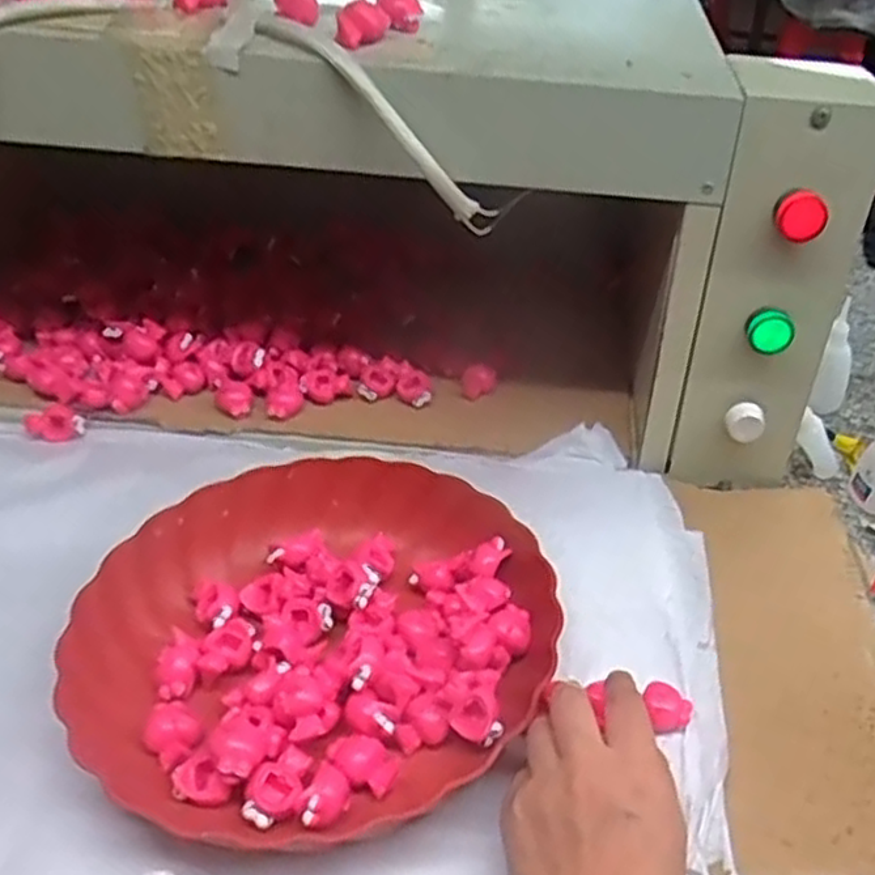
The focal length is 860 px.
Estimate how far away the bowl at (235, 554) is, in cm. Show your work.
Opposite edges: (56, 654), (557, 654)
True span ≈ 27.5 cm
Span in the image = 557 - 56 = 501 px
Depth = focal length * true span / span in the image = 860 * 27.5 / 501 = 47.2 cm
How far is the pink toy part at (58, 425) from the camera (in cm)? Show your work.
Opposite edges: (23, 422), (86, 422)
True span ≈ 4.5 cm
Span in the image = 86 - 23 = 63 px
Depth = focal length * true span / span in the image = 860 * 4.5 / 63 = 61.4 cm
